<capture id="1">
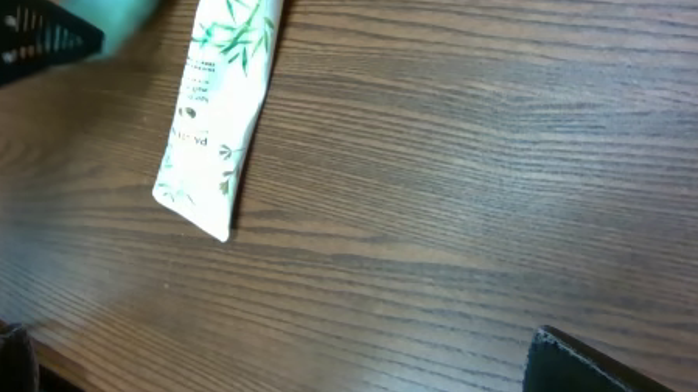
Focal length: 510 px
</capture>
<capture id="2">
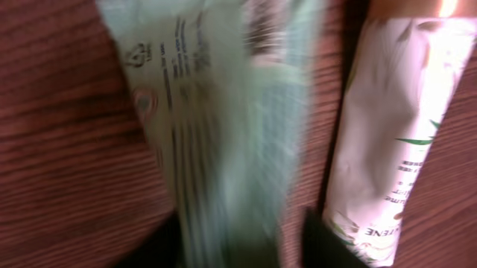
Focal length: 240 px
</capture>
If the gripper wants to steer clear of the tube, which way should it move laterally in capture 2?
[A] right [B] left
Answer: [B]
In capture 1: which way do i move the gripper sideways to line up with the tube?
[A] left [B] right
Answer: [A]
